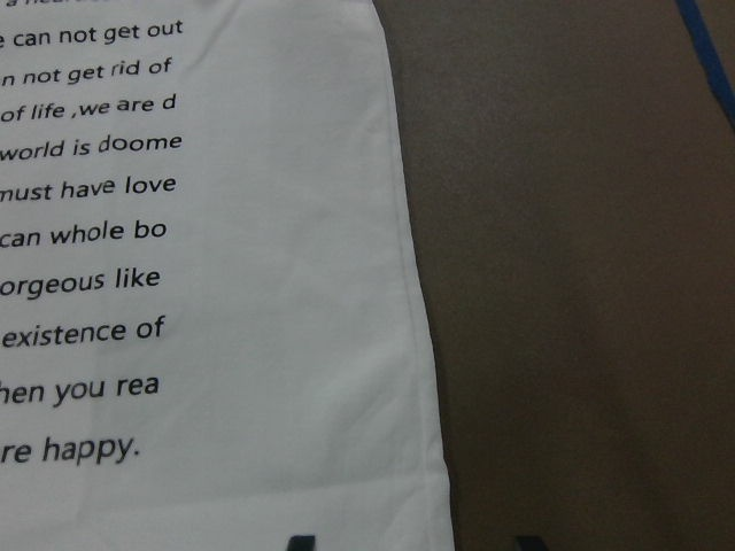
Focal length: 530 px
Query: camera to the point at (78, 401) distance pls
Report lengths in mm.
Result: 203
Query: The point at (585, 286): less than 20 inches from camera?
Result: Yes.
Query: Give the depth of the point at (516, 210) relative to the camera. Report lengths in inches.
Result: 9.0
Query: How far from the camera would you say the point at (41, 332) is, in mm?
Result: 213
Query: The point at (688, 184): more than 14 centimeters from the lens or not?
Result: Yes.
